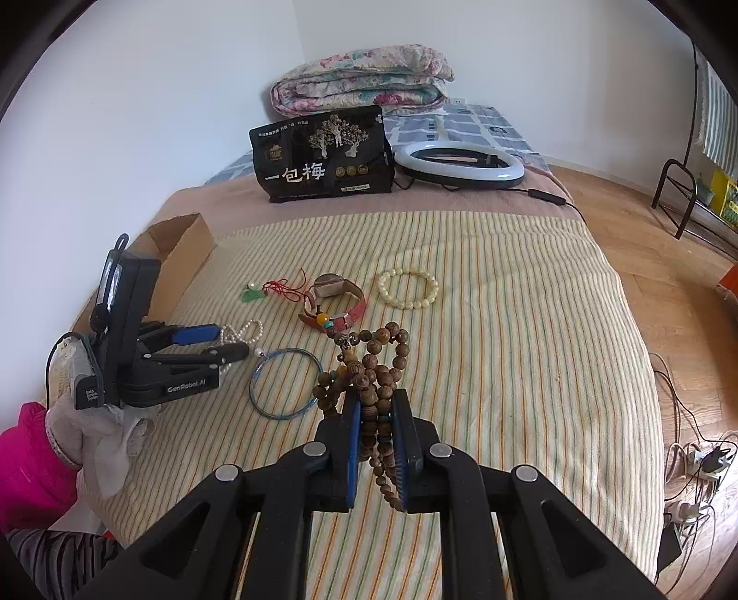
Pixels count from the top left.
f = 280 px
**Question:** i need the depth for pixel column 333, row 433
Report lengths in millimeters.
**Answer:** Estimated at 86 mm.

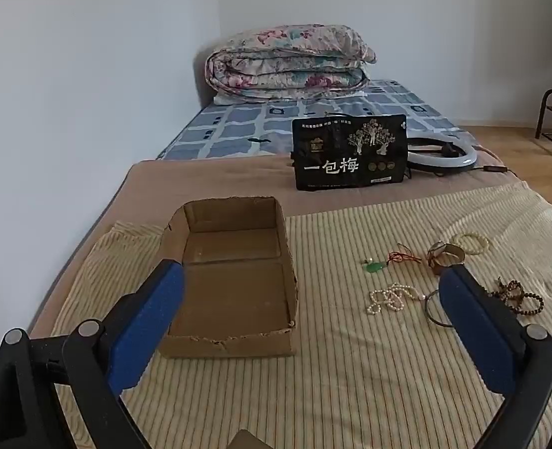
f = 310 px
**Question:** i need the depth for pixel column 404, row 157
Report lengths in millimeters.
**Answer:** Estimated at 583 mm.

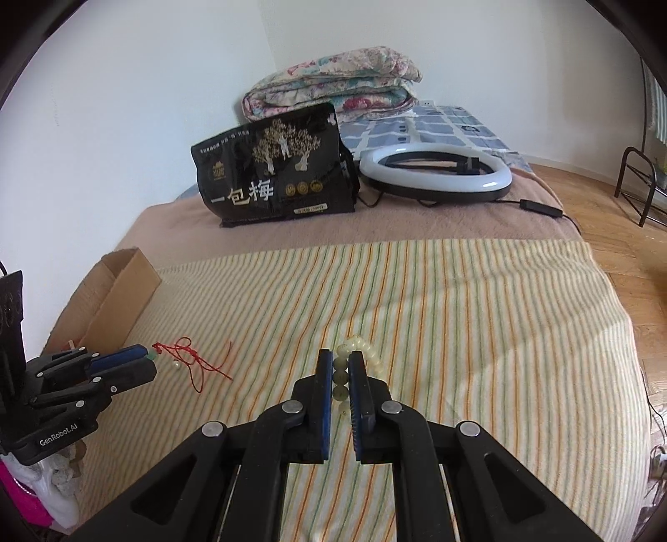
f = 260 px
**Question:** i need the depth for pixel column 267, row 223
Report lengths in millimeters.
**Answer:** Estimated at 357 mm.

